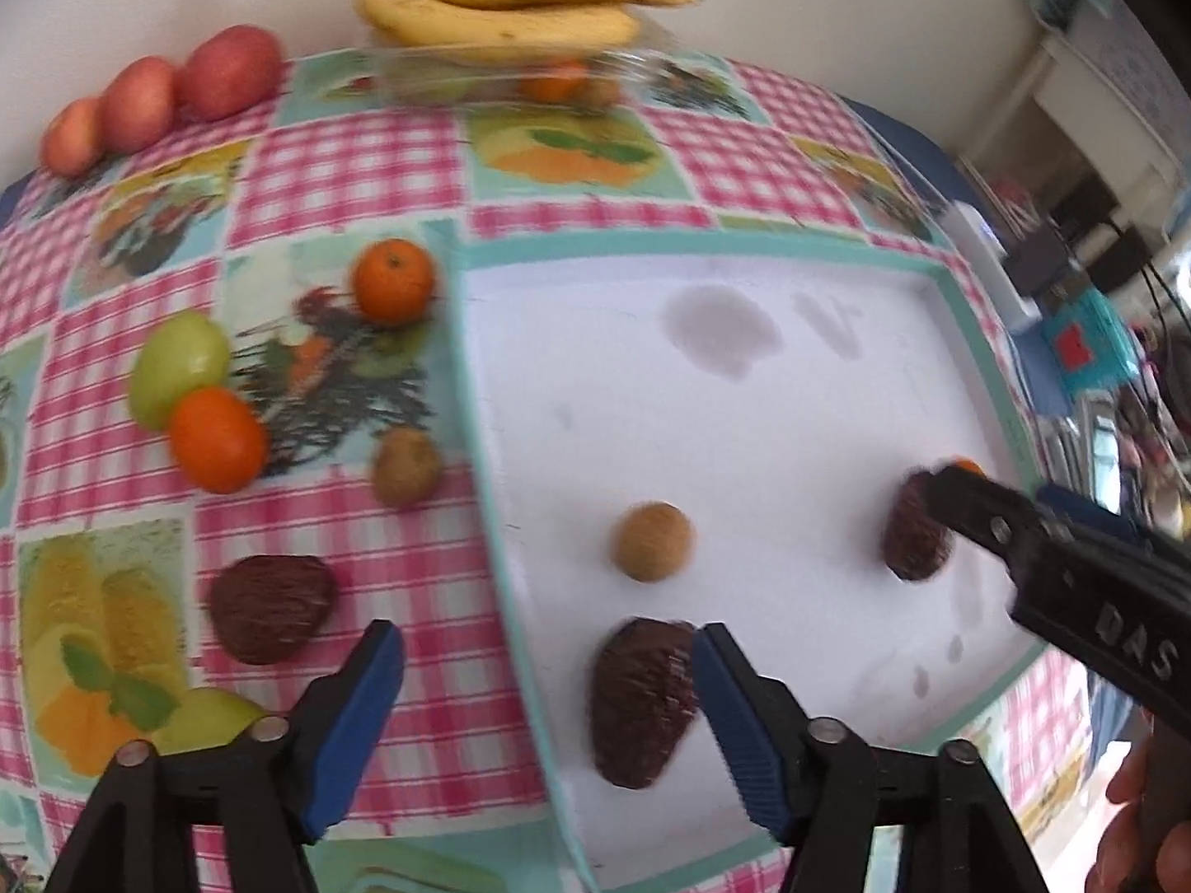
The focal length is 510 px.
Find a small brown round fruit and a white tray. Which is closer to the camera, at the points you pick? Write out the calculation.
Small brown round fruit: at (655, 535), depth ≈ 15.6 cm
White tray: at (788, 442), depth ≈ 19.6 cm
Compare the depths: 15.6 < 19.6
Closer to the camera: small brown round fruit
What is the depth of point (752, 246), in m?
0.200
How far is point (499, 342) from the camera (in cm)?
19.4
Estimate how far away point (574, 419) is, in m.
0.188
